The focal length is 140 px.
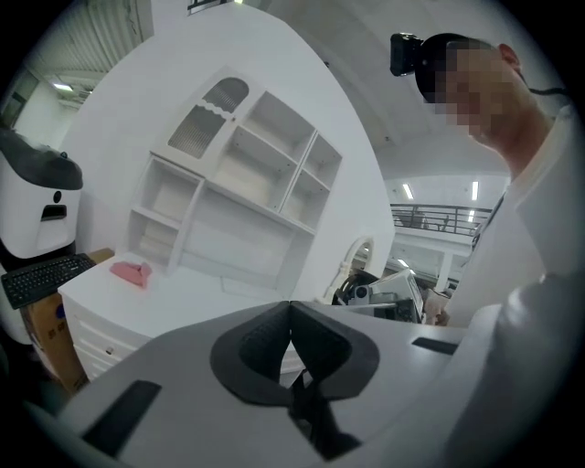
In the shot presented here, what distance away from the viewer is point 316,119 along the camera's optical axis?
1.008m

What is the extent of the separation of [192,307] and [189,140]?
75.4 centimetres

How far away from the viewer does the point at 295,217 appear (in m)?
1.064

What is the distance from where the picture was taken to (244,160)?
82.5cm

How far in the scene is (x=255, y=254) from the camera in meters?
0.989

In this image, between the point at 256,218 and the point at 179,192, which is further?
the point at 256,218

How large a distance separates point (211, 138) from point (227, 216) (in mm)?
470

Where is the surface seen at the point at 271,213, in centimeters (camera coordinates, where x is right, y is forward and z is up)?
(-10.2, 77.6, 11.7)

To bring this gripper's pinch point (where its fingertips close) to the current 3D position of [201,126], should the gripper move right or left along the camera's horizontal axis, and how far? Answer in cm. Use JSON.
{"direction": "left", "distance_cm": 41.8}

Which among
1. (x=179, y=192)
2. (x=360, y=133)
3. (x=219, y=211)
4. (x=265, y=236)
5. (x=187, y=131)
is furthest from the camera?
(x=360, y=133)

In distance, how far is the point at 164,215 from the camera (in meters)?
0.637

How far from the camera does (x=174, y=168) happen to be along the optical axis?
1.597ft

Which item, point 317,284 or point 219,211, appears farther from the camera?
point 317,284

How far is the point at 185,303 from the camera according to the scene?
49.5 centimetres

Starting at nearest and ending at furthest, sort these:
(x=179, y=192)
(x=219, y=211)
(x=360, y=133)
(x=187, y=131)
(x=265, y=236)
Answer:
(x=187, y=131) → (x=179, y=192) → (x=219, y=211) → (x=265, y=236) → (x=360, y=133)

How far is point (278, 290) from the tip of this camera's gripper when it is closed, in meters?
1.035

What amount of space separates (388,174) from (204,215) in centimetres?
403.4

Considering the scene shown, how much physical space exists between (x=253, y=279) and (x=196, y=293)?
0.456 meters

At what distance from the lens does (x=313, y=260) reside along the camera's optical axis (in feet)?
4.145

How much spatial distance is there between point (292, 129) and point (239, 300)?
1.186 meters

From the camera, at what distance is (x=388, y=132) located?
2638 mm

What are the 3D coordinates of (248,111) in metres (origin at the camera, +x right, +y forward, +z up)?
(-0.216, 0.561, 0.640)

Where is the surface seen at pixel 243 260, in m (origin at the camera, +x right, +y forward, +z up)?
(-0.332, 0.956, -0.188)

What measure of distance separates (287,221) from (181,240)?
0.585 m

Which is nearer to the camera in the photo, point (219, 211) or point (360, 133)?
point (219, 211)

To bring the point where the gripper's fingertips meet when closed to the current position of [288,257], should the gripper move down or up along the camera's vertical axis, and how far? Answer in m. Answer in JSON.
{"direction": "down", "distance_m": 0.131}

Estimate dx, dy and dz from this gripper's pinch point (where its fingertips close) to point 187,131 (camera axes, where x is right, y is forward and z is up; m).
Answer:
(-0.470, 0.344, 0.521)
